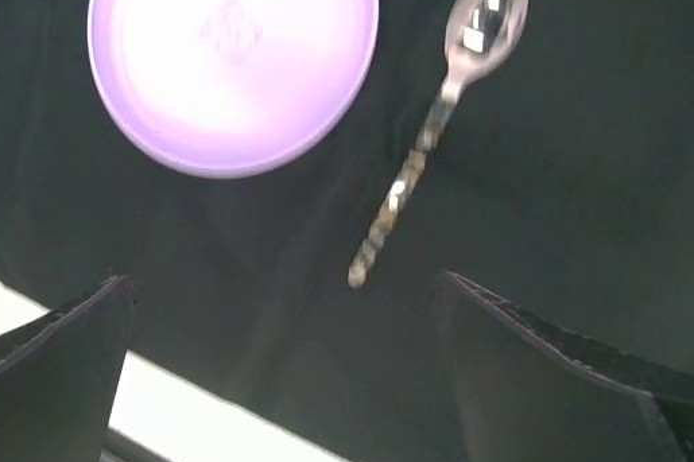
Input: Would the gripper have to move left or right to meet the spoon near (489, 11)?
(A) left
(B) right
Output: B
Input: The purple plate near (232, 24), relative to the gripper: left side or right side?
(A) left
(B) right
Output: A
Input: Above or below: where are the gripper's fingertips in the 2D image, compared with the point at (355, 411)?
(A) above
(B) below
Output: A
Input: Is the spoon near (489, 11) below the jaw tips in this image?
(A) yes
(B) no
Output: B
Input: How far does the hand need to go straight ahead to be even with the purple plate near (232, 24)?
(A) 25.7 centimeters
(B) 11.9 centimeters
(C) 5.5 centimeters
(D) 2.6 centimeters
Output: A
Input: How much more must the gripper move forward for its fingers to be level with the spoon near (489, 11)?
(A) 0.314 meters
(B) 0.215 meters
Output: B
